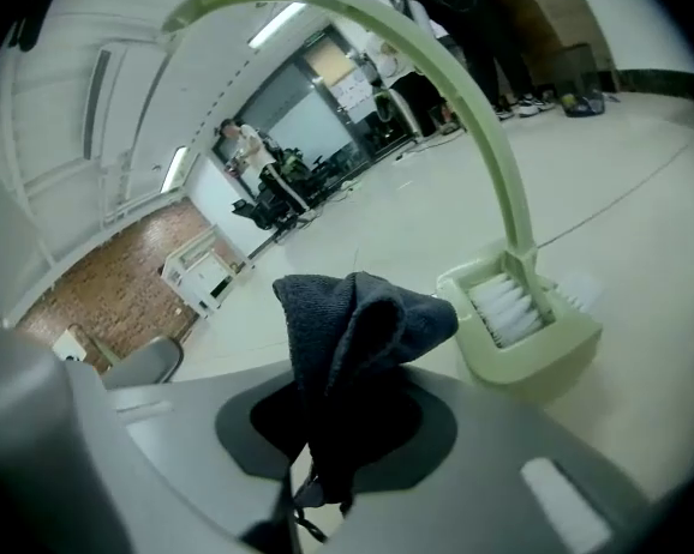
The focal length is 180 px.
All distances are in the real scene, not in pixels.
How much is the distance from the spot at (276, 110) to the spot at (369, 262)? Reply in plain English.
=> Straight-line distance, the spot at (276, 110) to the spot at (369, 262): 3.84 meters.
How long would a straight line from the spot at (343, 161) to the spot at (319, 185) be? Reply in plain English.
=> A string stretched from the spot at (343, 161) to the spot at (319, 185) would measure 0.84 meters.
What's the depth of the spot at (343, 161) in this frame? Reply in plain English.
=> The photo places the spot at (343, 161) at a depth of 2.92 meters.
